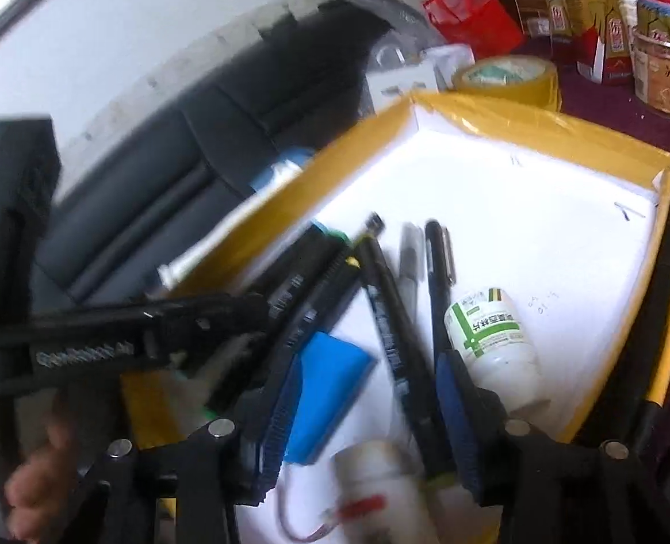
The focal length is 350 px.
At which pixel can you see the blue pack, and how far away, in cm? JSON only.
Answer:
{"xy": [330, 390], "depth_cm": 16.0}

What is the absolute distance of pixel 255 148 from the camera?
3.342 ft

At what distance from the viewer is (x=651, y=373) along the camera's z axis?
10.7cm

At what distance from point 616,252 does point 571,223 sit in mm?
36

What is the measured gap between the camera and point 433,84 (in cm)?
74.3

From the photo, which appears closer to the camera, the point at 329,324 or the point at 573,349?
the point at 573,349

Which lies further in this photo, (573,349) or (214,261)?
(214,261)

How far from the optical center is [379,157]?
28.7cm

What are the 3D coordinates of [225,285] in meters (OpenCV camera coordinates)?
(-0.081, 0.010, 0.251)

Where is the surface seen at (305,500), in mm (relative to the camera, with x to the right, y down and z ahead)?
(-16, 106, 140)

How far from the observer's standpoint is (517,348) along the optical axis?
12.3 centimetres

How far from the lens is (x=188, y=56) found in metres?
1.015

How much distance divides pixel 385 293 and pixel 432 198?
92 millimetres

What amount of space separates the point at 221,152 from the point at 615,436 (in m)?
1.083

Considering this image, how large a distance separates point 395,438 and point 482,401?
2.93 inches

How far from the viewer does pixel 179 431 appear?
0.182 m

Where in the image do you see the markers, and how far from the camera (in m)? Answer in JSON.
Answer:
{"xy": [391, 325], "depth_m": 0.172}

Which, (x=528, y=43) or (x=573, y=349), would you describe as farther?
(x=528, y=43)

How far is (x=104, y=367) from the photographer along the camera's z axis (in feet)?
0.333
